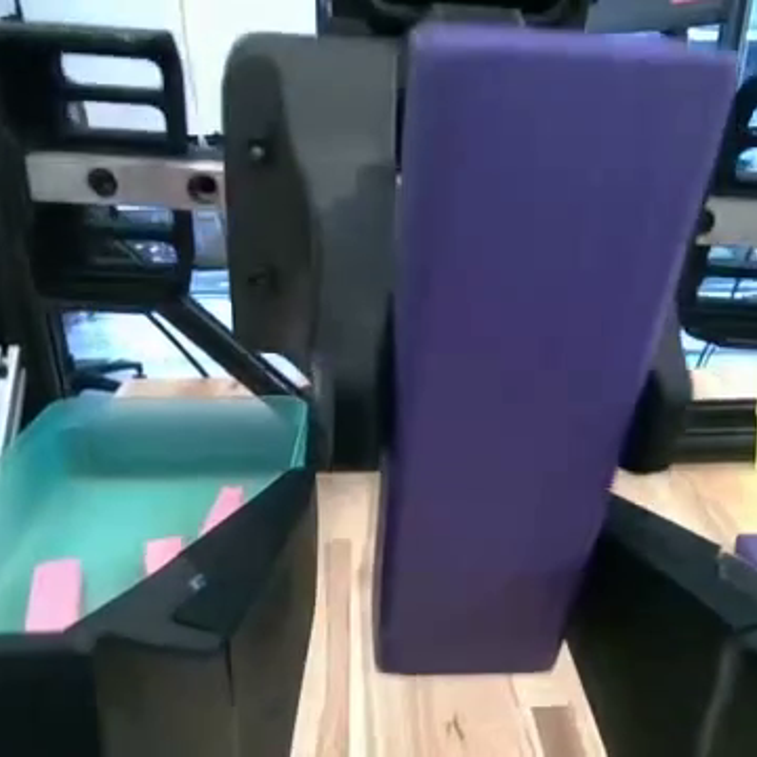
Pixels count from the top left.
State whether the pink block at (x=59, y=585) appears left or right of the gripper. That's left.
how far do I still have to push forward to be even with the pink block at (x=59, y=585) 22.0 cm from the fingertips.
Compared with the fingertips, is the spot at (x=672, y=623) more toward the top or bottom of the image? The spot at (x=672, y=623) is nearer the bottom of the image than the fingertips.
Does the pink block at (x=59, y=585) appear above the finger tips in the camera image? No.
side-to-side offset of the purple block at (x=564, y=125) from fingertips About 0.5 cm right.
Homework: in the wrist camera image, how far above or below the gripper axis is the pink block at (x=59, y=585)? Should be 18.7 cm down.
